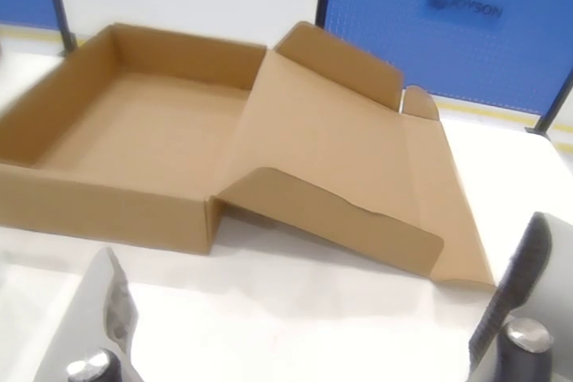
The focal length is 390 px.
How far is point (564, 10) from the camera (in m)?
2.012
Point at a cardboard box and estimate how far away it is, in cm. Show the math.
Position in the image: (147, 131)
Edge pixels: (8, 110), (452, 161)
Size in pixels = √((452 − 8)² + (161 − 110)²) = 447 px
Physical size ≈ 49.0 cm
Distance from the camera = focal length × physical size / size in pixels = 390 × 49.0 / 447 = 42.8 cm
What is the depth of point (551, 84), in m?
2.307
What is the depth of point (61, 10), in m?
2.207
